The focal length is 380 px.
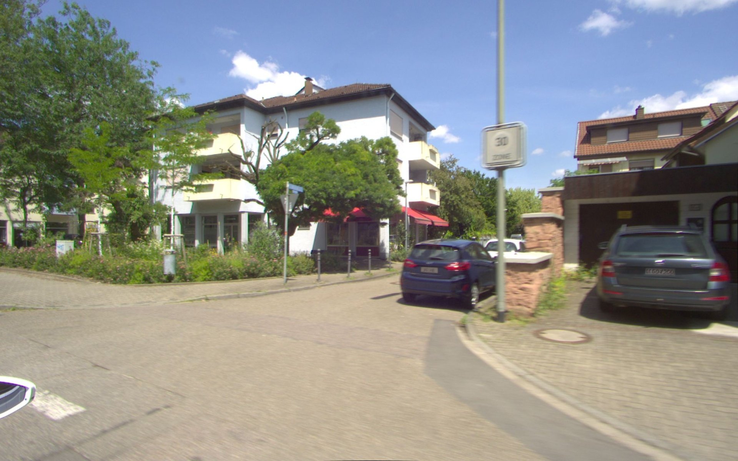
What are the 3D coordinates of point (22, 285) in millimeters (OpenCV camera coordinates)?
(-10358, 1376, 11274)

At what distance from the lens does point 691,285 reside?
5421 mm

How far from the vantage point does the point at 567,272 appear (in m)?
10.1

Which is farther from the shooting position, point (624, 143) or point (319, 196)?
point (624, 143)

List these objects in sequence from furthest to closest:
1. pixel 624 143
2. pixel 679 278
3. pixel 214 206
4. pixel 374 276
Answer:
pixel 624 143 → pixel 214 206 → pixel 374 276 → pixel 679 278

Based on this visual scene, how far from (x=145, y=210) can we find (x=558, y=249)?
20.8 meters

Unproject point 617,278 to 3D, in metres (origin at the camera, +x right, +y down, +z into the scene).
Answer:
(3.92, 0.62, 5.96)

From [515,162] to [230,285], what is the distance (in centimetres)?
866

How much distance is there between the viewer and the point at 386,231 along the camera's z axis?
74.1 ft

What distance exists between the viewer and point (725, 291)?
5245 millimetres

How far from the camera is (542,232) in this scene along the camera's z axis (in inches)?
335

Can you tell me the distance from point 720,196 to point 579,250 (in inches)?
127

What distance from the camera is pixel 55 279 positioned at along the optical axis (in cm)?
1241

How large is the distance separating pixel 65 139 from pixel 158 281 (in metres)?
16.8

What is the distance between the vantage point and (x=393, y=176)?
732 inches

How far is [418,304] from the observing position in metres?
8.72

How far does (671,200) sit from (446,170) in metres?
22.9

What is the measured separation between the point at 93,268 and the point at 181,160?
184 inches

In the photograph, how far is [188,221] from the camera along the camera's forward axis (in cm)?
3462

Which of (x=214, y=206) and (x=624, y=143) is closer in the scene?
(x=214, y=206)

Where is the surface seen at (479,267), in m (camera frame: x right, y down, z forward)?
(2.47, 0.66, 8.51)

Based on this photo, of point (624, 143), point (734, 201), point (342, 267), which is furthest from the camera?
point (624, 143)

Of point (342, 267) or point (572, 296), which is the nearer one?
point (572, 296)
